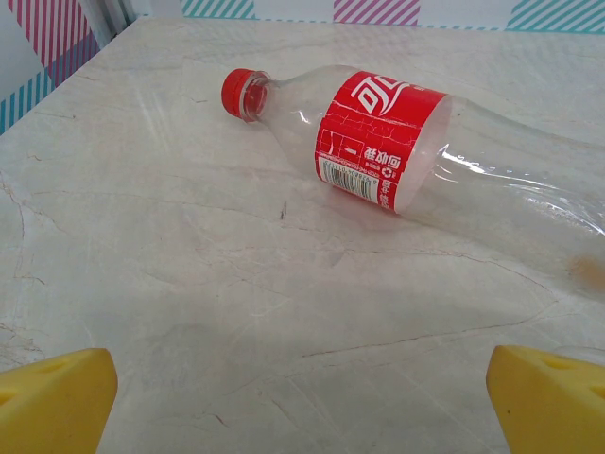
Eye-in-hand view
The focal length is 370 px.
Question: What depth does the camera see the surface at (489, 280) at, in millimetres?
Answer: Approx. 174 millimetres.

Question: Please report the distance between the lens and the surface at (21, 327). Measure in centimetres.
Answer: Approx. 16.7 centimetres.

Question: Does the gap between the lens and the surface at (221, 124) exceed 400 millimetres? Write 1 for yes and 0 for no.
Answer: 0

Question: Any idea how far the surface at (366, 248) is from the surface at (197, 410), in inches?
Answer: Approx. 4.2 inches.

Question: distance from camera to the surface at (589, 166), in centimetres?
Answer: Approx. 22.1 centimetres.

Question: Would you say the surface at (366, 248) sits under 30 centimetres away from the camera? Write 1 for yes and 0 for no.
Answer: 1

